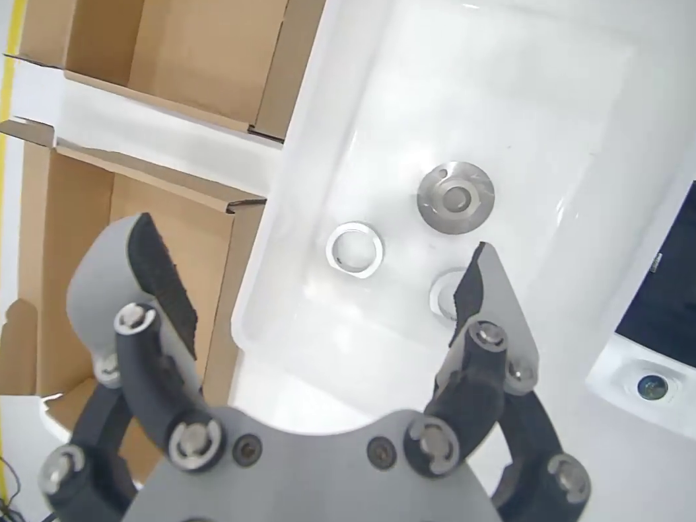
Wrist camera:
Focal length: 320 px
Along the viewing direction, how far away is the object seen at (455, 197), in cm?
I'd estimate 22.9 cm.
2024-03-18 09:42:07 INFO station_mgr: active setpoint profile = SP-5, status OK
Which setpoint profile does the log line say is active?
SP-5
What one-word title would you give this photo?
Gripper
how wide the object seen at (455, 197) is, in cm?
Around 5.6 cm, I'd say.
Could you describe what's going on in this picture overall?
A two-fingered gripper is held open above a white plastic bin containing a round metal disc-like part and two pale rings. Open cardboard boxes sit to the left, and a dark device with a white end and a small round lens is at the right edge.
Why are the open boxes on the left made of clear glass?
They aren't; they're brown cardboard.
